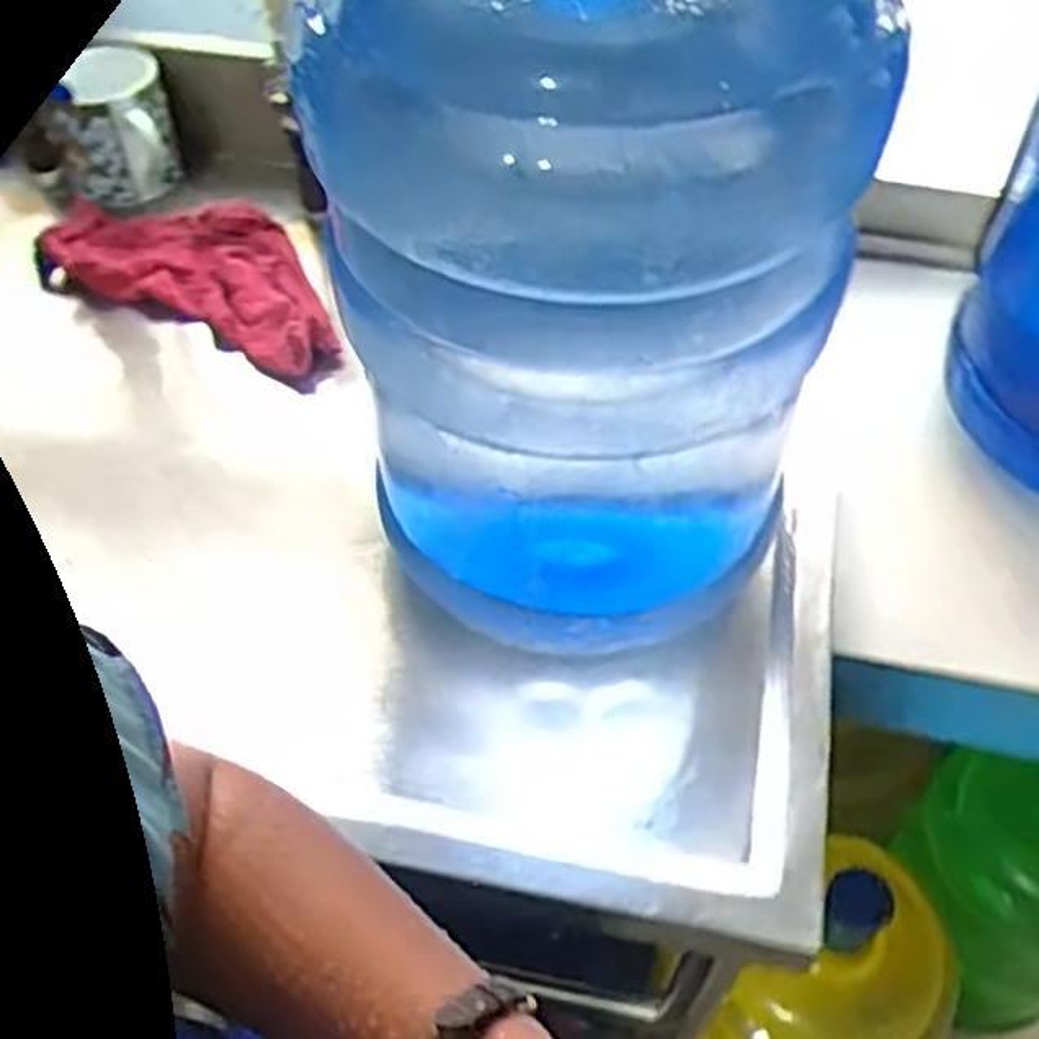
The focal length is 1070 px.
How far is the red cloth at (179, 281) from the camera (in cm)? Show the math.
Edges: (41, 232), (343, 355)
Physical size: about 26.2 cm
Size in pixels = sqrt((343 - 41)^2 + (355 - 232)^2) = 326 px
Distance = focal length * physical size / size in pixels = 1070 * 26.2 / 326 = 86.0 cm
